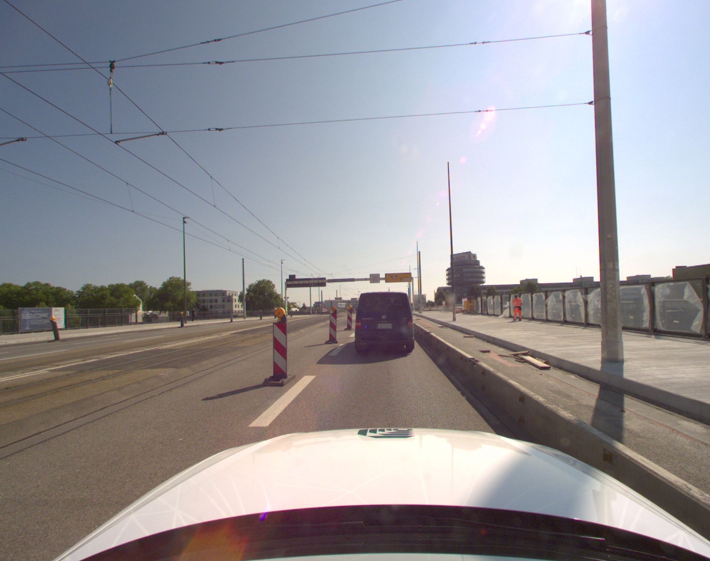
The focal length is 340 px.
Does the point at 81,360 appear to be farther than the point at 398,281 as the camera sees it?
No

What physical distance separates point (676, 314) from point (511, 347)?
545 cm

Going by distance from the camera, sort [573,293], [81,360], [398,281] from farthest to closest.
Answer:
[398,281]
[573,293]
[81,360]

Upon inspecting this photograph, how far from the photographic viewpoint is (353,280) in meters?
75.1

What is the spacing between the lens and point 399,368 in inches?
302

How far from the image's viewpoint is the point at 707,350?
23.8 ft

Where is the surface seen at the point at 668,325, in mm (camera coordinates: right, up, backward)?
(10682, -1503, -10576)

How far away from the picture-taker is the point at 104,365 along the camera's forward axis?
8.54 meters

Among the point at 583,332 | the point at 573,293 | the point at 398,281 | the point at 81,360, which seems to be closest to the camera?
the point at 81,360

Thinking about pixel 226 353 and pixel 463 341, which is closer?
pixel 226 353

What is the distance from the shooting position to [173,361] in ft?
28.8

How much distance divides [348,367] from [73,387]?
5.07 meters

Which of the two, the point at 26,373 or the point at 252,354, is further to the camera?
the point at 252,354

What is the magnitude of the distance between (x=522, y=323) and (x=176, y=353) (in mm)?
17125

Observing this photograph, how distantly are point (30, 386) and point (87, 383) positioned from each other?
85 cm

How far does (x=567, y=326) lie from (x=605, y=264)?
9.29 metres

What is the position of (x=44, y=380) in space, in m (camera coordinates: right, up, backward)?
(-6.08, -1.97, -7.04)

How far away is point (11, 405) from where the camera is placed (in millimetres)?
5098

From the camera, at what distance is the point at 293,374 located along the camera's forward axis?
7.06m

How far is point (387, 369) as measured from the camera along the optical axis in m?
7.73

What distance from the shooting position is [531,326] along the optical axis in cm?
1633

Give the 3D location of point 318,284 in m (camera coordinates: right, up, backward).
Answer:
(-8.01, -1.04, -76.98)

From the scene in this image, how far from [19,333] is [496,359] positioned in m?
34.3
